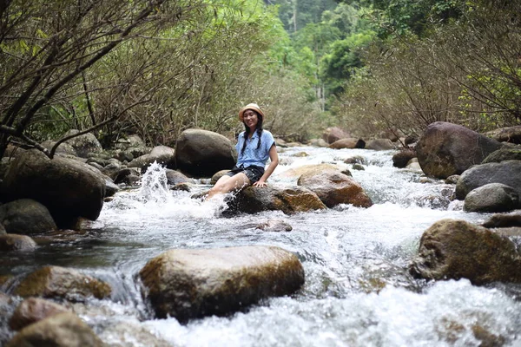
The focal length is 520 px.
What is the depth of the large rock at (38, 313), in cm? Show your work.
Edge pixels: (9, 327), (64, 306)
True size ≈ 36.5 cm
Size in pixels = √((64 − 9)² + (327 − 306)²) = 59 px
Depth = focal length × true size ÷ size in pixels = 520 × 36.5 ÷ 59 = 321.7 cm
